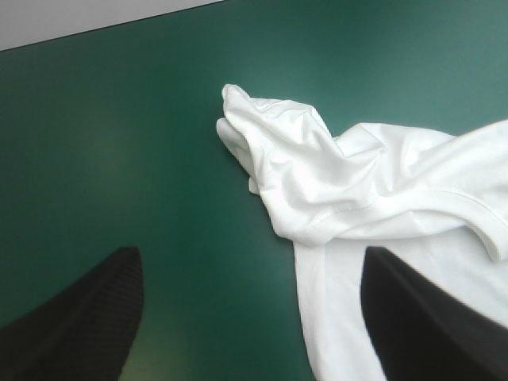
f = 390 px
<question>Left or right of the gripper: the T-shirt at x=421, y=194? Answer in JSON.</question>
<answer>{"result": "right"}</answer>
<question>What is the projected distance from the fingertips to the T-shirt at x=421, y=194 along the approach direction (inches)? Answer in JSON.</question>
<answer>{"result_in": 9.4}</answer>
